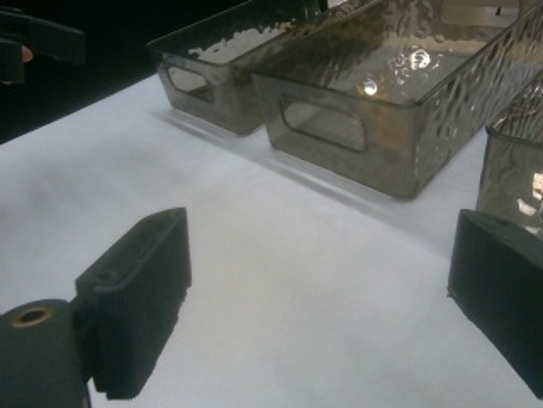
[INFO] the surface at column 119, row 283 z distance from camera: 0.065 metres
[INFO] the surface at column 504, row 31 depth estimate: 0.260 metres
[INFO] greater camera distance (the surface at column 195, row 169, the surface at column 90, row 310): the surface at column 195, row 169
